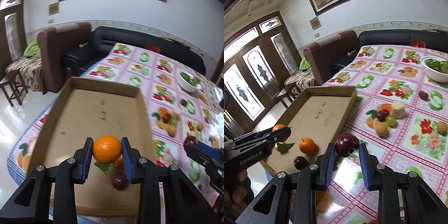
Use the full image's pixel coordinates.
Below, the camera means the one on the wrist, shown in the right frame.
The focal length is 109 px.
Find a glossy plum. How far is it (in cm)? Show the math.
Location: (346, 144)
Edges: (338, 135), (352, 152)
Size in the image = sqrt((352 - 338)^2 + (152 - 135)^2) = 22 px
Actual size: about 2.5 cm
Depth = focal length * actual size / size in the image = 109 * 2.5 / 22 = 12.4 cm
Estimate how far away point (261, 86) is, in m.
2.176
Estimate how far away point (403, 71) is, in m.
0.352
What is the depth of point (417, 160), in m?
0.157
